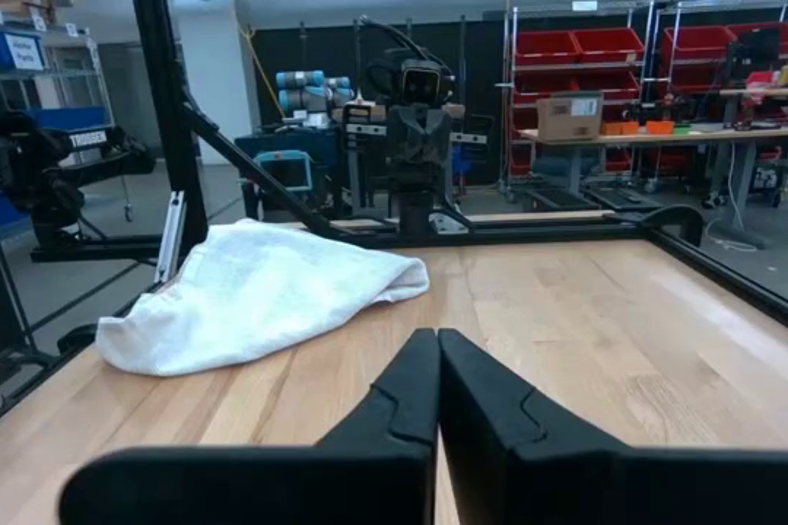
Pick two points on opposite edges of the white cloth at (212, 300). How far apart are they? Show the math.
True size ≈ 31.6 cm
Edge pixels: (96, 346), (353, 246)
Size in pixels = √((353 − 96)² + (346 − 246)²) = 276 px
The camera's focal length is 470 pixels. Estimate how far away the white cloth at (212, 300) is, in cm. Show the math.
Depth = focal length × true size / size in pixels = 470 × 31.6 / 276 = 53.8 cm
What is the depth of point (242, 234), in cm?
60.6
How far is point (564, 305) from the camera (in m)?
0.544
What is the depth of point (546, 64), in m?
4.384
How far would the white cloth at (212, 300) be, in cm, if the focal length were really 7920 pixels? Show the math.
Depth = focal length × true size / size in pixels = 7920 × 31.6 / 276 = 906.8 cm
